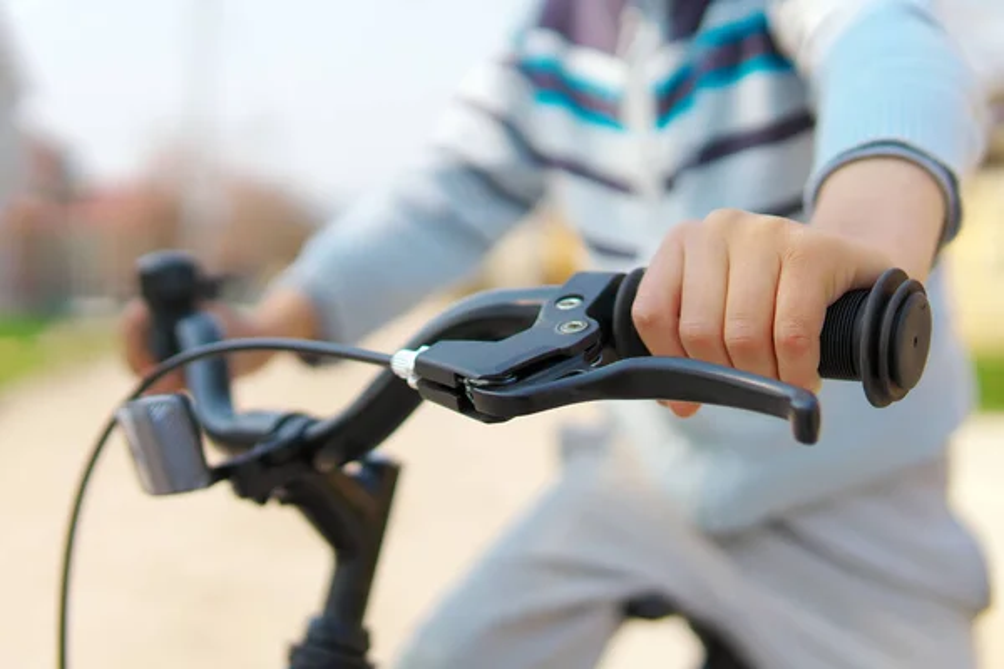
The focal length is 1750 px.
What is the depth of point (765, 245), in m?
0.581
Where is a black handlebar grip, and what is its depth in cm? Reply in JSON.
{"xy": [847, 335], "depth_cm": 55.7}
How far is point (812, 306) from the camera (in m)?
0.563
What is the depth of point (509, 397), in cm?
55.8
